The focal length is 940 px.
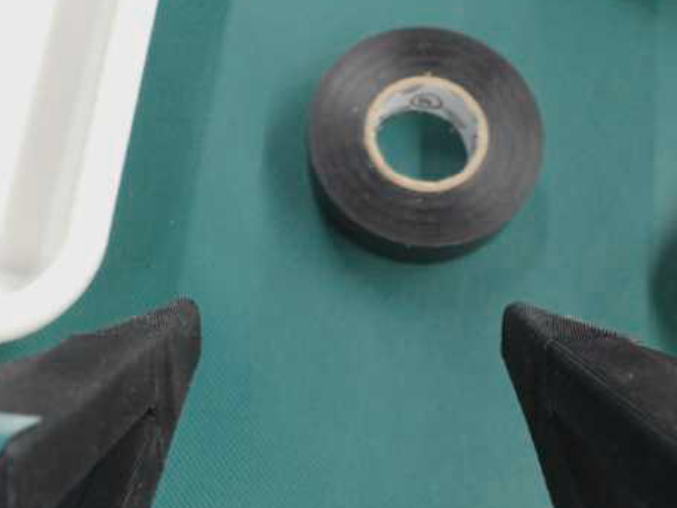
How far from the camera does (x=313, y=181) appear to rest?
284 millimetres

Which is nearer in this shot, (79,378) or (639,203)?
(79,378)

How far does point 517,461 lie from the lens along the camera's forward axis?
270 millimetres

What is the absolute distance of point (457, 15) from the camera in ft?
1.021

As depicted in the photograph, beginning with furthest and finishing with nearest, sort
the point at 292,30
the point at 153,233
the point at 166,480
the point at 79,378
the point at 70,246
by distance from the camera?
the point at 292,30
the point at 153,233
the point at 166,480
the point at 70,246
the point at 79,378

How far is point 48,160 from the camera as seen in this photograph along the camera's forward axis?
0.940 ft

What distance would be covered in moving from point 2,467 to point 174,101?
21.1 centimetres

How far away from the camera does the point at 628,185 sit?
298mm

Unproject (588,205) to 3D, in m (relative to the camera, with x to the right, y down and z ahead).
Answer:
(0.078, -0.015, 0.295)

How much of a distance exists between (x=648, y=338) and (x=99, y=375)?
204 mm

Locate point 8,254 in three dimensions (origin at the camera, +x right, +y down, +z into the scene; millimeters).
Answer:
(-97, 0, 277)

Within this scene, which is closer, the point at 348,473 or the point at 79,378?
the point at 79,378

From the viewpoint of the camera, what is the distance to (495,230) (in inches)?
10.75

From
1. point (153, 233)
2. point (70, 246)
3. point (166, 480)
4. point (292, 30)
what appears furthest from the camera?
point (292, 30)

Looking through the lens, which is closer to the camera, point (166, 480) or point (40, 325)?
point (40, 325)

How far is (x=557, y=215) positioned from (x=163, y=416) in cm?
17.7

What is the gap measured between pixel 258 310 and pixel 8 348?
0.073 metres

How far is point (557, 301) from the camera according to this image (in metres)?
0.285

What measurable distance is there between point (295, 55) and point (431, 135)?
0.166 ft

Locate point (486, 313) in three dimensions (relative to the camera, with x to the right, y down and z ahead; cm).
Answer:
(4.4, 1.8, 28.2)

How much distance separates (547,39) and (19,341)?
0.626ft

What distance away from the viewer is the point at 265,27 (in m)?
0.305

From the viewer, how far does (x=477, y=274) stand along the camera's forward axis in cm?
28.6
